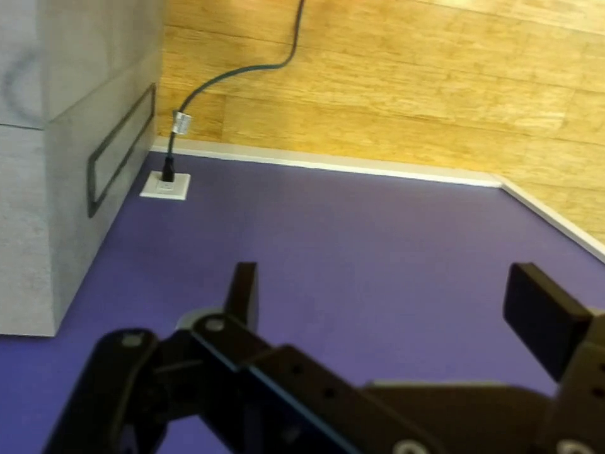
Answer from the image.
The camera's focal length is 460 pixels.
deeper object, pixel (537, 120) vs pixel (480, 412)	pixel (537, 120)
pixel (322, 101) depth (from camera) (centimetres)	115.4
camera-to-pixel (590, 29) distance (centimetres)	118.8
